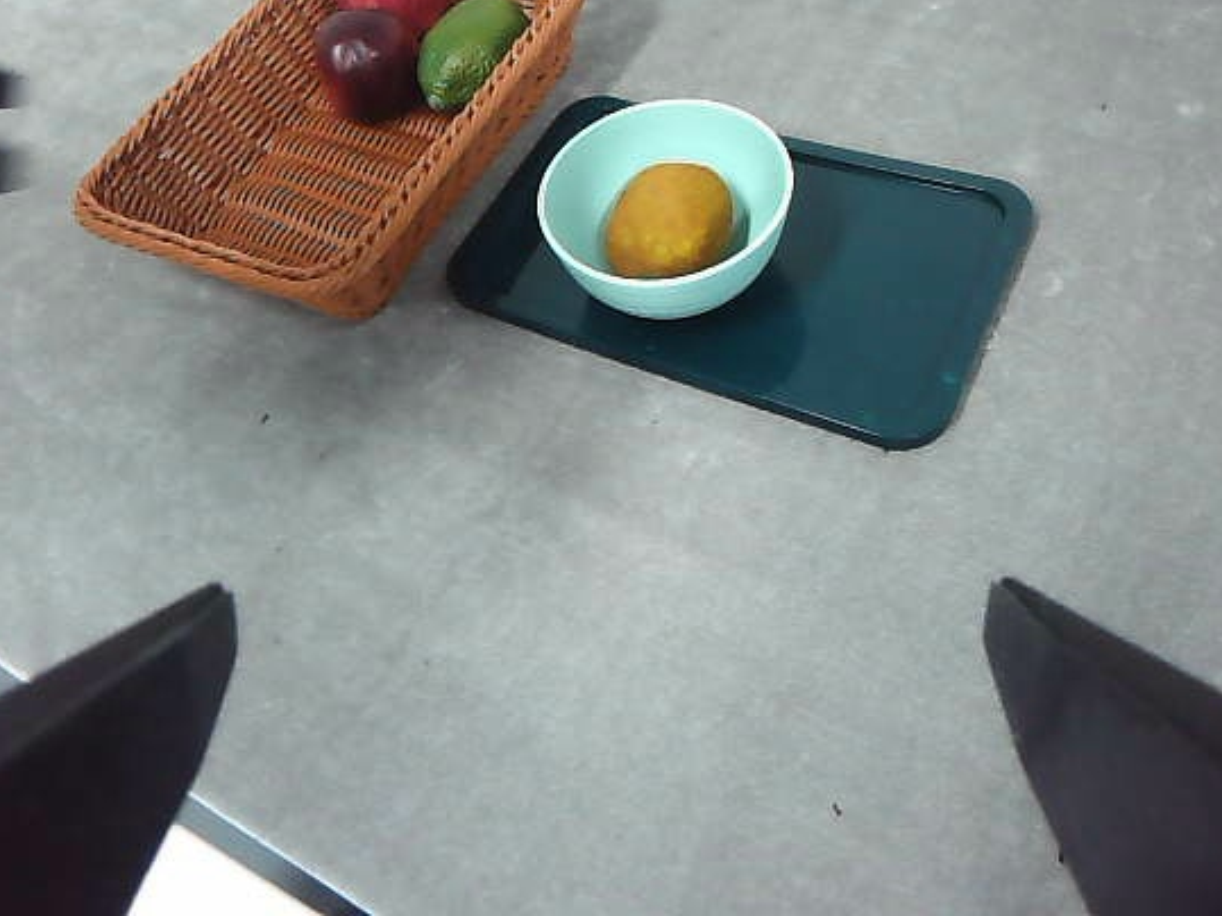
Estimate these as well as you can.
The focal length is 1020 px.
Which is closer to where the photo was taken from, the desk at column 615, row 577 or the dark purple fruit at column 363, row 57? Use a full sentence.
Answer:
Comparing the desk at column 615, row 577 and the dark purple fruit at column 363, row 57, the smaller distance from the camera belongs to the desk.
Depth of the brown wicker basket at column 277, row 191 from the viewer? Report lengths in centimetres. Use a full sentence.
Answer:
The brown wicker basket at column 277, row 191 sits 59.3cm from the camera.
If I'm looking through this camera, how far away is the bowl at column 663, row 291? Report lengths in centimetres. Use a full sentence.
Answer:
The camera sees the bowl at column 663, row 291 at a depth of 44.4cm.
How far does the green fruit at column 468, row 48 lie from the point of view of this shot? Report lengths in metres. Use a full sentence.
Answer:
The distance between the lens and the green fruit at column 468, row 48 is 0.561m.
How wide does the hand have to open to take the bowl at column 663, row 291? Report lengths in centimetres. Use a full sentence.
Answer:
The width across the bowl at column 663, row 291 works out to 11.5cm.
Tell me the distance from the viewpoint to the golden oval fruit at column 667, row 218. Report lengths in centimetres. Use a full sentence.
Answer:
From the viewpoint of this photo, the golden oval fruit at column 667, row 218 is 47.1cm away.
